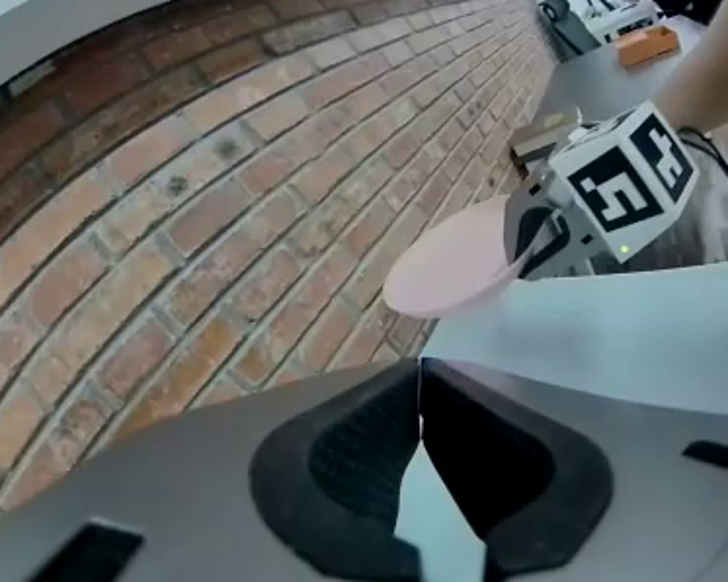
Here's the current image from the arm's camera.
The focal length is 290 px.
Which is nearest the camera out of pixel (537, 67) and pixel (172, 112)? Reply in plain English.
Pixel (172, 112), it seems.
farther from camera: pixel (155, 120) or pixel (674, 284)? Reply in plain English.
Pixel (155, 120) is more distant.
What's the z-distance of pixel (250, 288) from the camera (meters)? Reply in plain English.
Maybe 0.435 m.
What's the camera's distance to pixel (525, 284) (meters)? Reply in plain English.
0.488 m from the camera.
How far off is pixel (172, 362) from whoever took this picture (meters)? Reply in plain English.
I'd estimate 0.380 m.
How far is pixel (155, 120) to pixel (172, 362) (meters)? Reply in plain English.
Roughly 0.329 m.
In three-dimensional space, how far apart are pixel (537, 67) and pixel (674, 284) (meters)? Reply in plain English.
It comes to 1.587 m.
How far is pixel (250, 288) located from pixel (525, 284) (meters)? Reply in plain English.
Straight line: 0.459 m.
